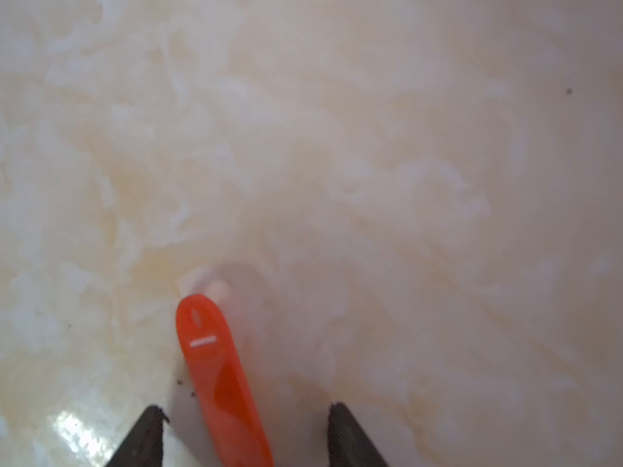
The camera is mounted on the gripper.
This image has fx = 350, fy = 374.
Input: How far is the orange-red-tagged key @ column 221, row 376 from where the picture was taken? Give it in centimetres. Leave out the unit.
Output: 9.4
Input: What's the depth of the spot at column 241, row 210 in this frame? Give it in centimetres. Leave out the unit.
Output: 10.1
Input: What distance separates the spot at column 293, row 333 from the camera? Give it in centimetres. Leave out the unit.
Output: 10.2
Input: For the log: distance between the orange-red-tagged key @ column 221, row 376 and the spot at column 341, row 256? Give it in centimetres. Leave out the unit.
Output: 4.5
